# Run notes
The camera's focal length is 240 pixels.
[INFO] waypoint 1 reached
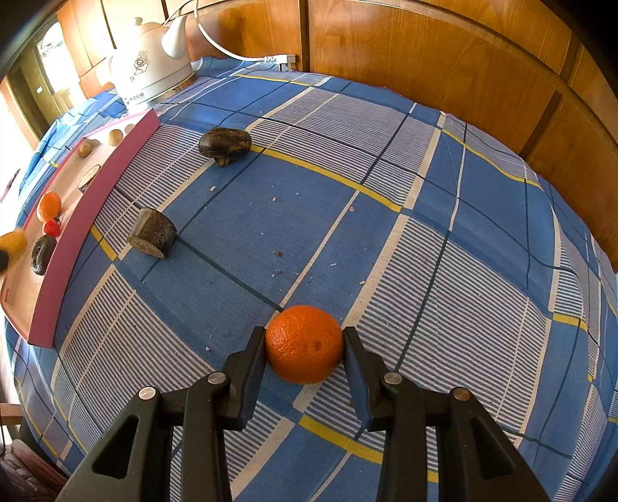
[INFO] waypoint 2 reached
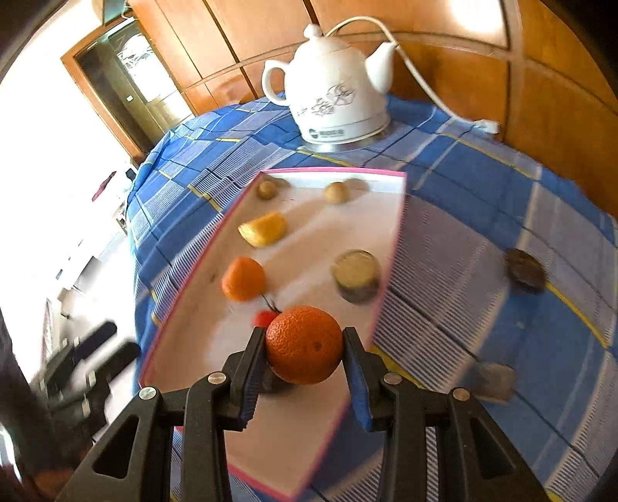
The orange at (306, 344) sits 10 cm from the camera.
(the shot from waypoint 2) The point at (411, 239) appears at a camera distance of 21 cm.
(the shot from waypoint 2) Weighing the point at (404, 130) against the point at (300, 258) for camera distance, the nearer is the point at (300, 258).
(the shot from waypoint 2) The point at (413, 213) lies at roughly 22 cm from the camera.
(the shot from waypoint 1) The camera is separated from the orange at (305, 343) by 10 cm.
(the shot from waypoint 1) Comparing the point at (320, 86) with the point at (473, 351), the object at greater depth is the point at (320, 86).
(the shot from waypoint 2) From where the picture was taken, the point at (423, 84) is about 22 cm away.
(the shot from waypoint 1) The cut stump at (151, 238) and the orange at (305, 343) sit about 12 cm from each other.
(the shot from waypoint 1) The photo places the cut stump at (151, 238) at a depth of 13 cm.
